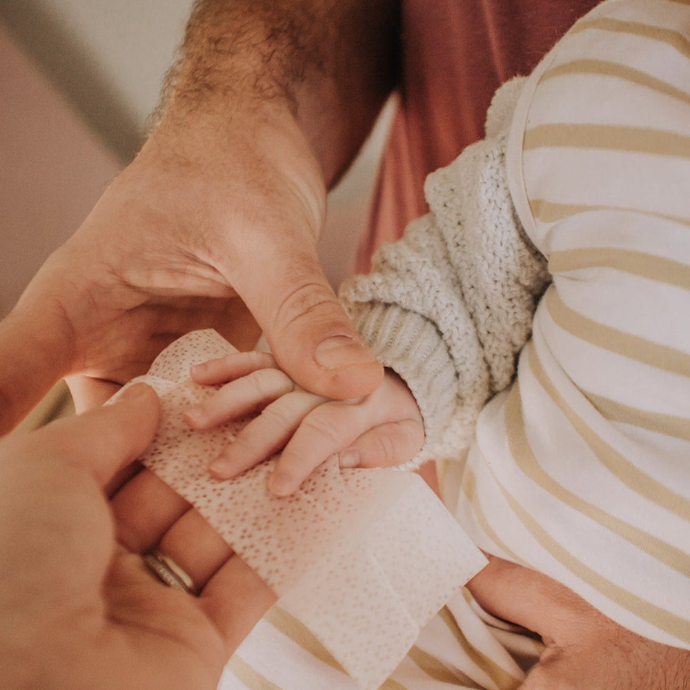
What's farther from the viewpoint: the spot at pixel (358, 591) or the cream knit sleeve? The more distant is the cream knit sleeve.
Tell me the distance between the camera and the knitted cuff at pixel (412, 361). Looks like 24.0 cm.
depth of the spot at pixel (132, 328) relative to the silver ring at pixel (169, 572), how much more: 9.0 cm farther.
